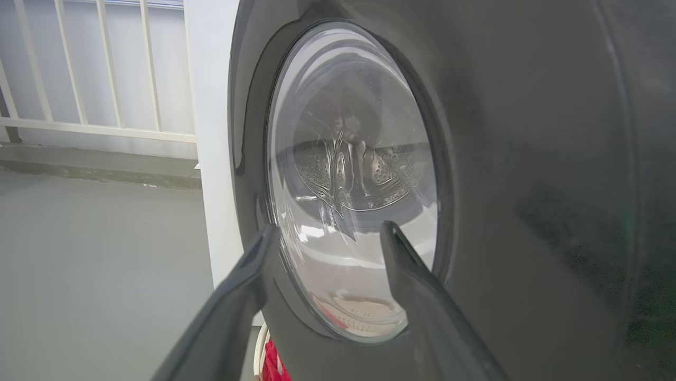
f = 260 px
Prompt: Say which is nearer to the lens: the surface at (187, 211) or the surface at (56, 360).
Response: That's the surface at (56, 360).

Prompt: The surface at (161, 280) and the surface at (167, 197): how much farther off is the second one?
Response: Looks like 38.3 cm.

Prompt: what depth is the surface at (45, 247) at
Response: The camera is 73.4 cm from the surface at (45, 247).

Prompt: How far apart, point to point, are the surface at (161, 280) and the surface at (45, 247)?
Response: About 40.0 cm.

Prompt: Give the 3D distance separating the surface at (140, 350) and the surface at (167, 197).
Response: 68.9 cm

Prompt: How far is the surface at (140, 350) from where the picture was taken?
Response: Roughly 51.9 cm.

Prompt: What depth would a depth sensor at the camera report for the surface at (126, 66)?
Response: It's about 103.0 cm away.

